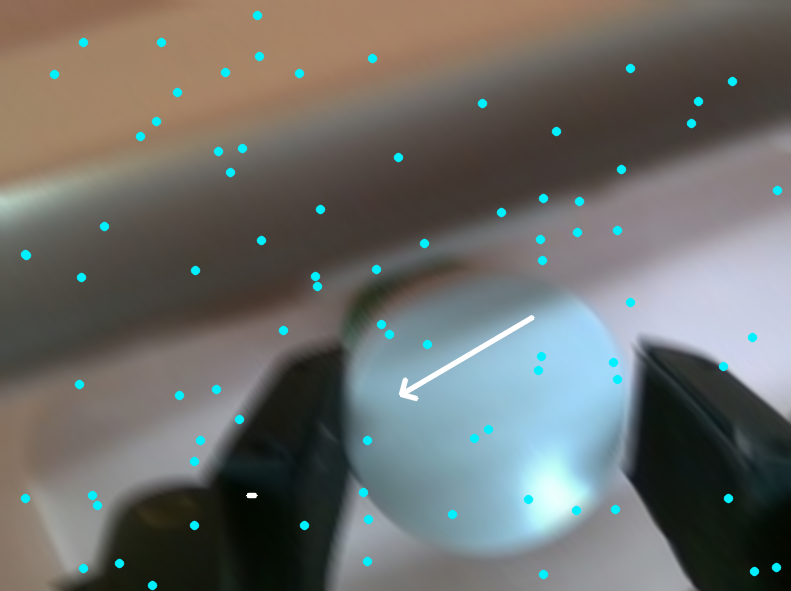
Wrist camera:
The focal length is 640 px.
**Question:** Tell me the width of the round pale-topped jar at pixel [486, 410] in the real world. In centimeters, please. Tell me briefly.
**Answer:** Maybe 3.7 cm.

